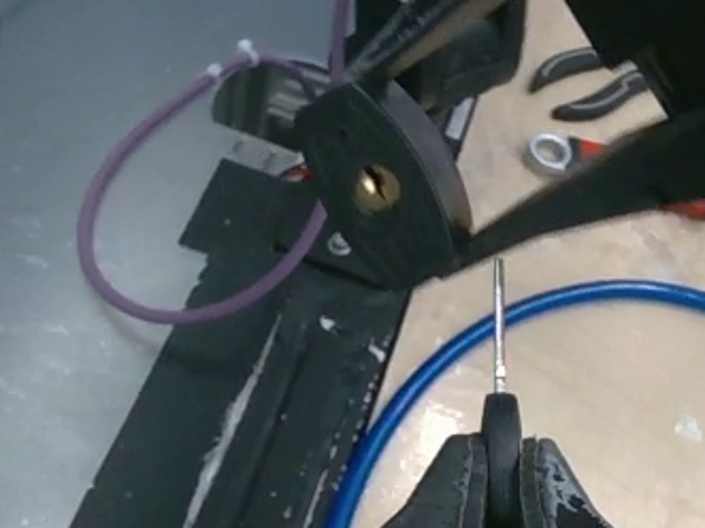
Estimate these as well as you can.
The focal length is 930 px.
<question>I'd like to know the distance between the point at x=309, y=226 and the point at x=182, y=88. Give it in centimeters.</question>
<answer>about 12.7 centimeters</answer>
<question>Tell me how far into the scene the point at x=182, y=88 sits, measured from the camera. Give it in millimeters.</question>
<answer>about 587 millimeters</answer>
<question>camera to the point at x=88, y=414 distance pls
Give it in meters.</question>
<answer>about 0.470 meters</answer>
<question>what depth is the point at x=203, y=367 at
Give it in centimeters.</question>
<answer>about 49.1 centimeters</answer>
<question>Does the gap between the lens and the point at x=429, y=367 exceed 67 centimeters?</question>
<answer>no</answer>
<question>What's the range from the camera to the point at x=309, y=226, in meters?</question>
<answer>about 0.533 meters</answer>
